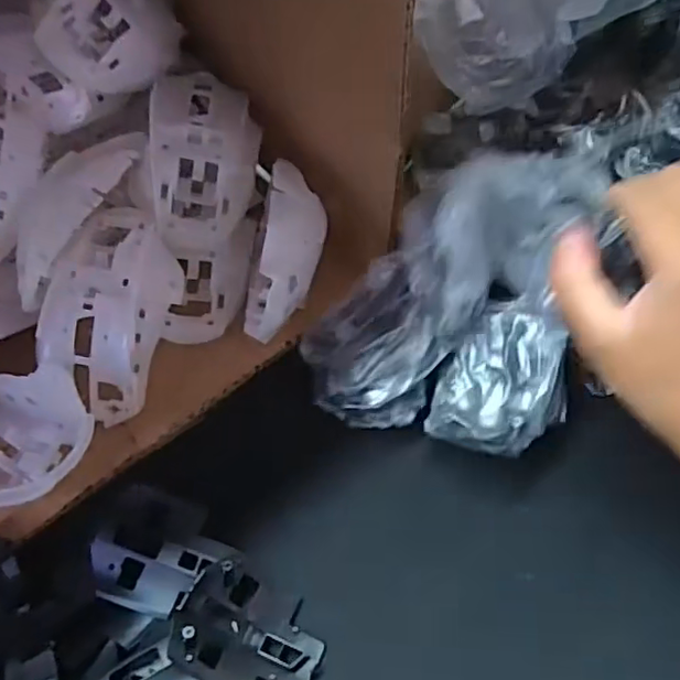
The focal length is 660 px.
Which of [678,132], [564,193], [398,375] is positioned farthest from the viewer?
[678,132]

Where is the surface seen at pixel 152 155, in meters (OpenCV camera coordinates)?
(-0.099, -0.097, 0.351)

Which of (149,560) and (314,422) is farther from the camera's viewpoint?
(314,422)

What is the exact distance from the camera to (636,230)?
26.5 centimetres

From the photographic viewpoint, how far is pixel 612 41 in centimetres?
45.5

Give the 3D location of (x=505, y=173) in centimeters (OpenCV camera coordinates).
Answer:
(7.3, -7.4, 30.0)

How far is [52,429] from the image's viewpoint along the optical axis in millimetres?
312

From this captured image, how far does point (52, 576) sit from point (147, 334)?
12.7 centimetres

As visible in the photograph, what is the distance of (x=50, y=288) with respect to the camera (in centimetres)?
32.9

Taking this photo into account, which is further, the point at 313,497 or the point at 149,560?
the point at 313,497

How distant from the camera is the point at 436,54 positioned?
29.4 centimetres

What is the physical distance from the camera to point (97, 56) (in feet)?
1.19

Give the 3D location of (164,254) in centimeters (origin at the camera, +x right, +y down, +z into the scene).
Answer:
(-9.2, -4.5, 34.9)

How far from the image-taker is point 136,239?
0.34 meters

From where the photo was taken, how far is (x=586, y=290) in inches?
10.95

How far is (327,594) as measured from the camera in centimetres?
30.7

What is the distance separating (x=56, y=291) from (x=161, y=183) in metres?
0.08

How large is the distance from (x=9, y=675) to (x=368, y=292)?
238 millimetres

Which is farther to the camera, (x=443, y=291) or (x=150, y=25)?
(x=150, y=25)

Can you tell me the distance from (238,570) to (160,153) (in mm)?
217

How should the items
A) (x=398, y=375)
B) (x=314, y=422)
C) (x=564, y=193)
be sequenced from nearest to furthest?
(x=564, y=193) → (x=398, y=375) → (x=314, y=422)

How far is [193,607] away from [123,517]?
5.7cm

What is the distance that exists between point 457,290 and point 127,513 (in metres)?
0.19
